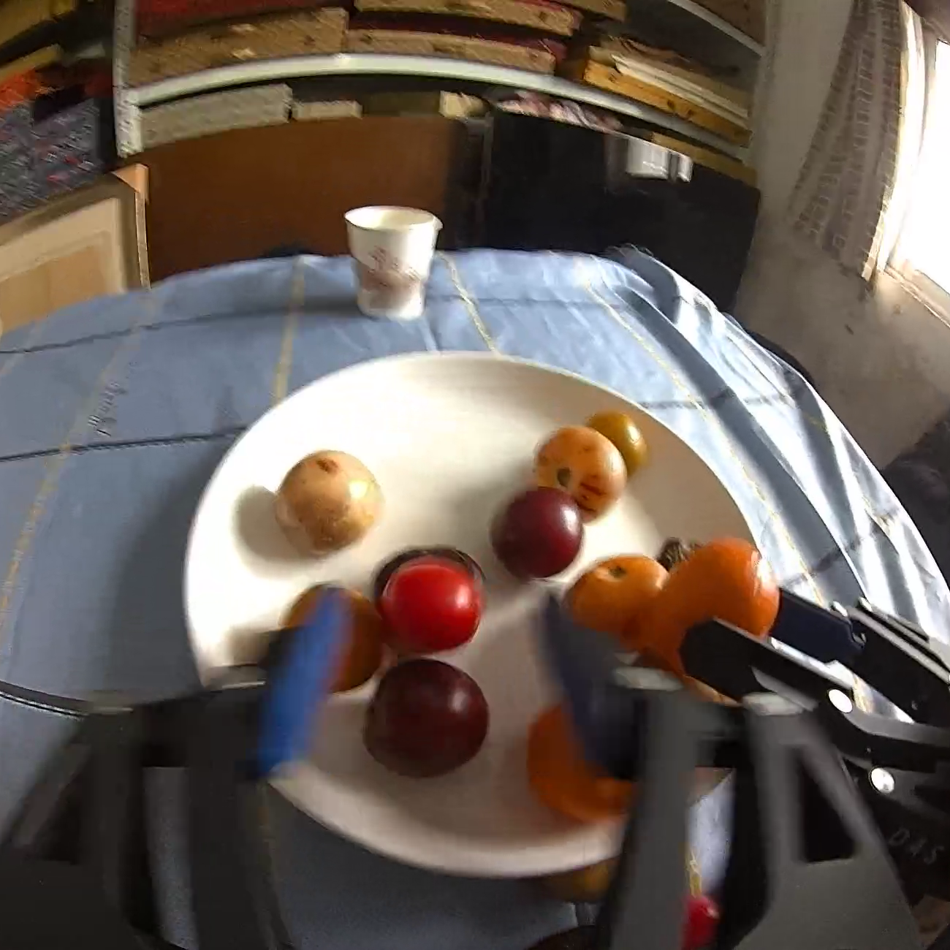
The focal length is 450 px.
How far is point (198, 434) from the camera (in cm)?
24.9
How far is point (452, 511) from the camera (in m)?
0.219
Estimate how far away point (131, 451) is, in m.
0.233
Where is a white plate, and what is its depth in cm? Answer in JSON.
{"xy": [450, 430], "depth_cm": 25.2}
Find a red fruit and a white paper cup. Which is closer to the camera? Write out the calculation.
Red fruit: at (539, 525), depth: about 17.6 cm
White paper cup: at (393, 242), depth: about 30.6 cm
Depths: 17.6 < 30.6
Closer to the camera: red fruit
